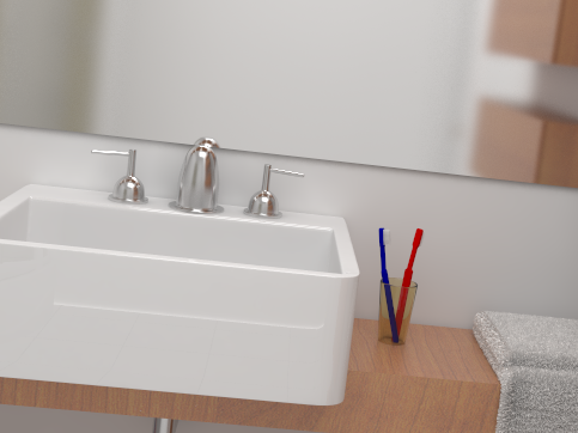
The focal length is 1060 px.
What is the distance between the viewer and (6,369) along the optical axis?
68.4 inches

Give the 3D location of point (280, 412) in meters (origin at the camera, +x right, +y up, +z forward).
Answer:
(-0.01, -0.36, 1.95)

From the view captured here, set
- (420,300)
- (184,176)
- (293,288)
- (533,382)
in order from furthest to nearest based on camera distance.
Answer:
(420,300) → (184,176) → (533,382) → (293,288)

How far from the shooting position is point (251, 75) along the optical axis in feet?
7.17

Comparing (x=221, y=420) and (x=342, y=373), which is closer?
(x=342, y=373)

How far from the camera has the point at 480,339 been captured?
7.14ft

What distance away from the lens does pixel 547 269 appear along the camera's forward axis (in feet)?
7.44

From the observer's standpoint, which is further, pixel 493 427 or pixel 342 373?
pixel 493 427

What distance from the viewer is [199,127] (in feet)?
7.24

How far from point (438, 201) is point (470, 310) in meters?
0.25

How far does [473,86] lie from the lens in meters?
2.19

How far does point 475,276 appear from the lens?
2.27 m

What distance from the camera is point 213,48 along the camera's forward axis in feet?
7.14

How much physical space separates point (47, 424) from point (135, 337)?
2.32ft

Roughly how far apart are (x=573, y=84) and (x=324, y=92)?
524 millimetres

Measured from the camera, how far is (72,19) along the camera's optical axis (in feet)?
7.11

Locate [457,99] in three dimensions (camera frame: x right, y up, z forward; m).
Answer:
(0.35, 0.24, 2.19)

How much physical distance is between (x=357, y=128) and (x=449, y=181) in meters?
0.23

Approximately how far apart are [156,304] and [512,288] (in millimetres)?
892

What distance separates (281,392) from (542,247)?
2.59 ft

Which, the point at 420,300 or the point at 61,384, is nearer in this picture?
the point at 61,384

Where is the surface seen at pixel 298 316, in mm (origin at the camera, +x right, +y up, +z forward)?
(16, -161, 1720)

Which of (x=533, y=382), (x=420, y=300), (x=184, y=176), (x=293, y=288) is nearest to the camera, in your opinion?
(x=293, y=288)
